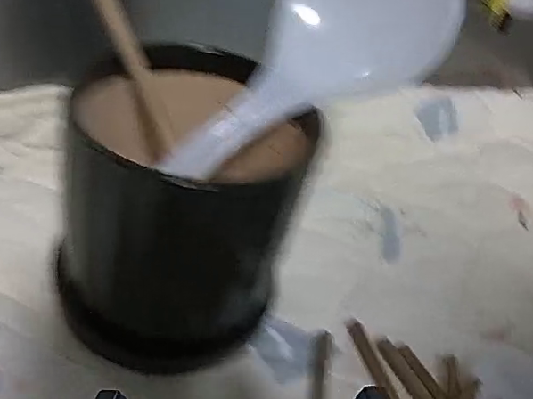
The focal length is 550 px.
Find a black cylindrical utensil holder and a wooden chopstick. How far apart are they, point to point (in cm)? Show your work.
Black cylindrical utensil holder: at (162, 263), depth ≈ 20.0 cm
Wooden chopstick: at (108, 6), depth ≈ 21.4 cm
Difference across the image ≈ 11.3 cm
Depth difference = 21.4 - 20.0 = 1.4 cm
Distance = sqrt(difference across the image^2 + depth difference^2) = sqrt(11.3^2 + 1.4^2) = 11.4 cm
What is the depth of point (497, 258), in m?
0.355
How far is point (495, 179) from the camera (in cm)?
41.4
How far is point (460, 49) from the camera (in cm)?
43.4
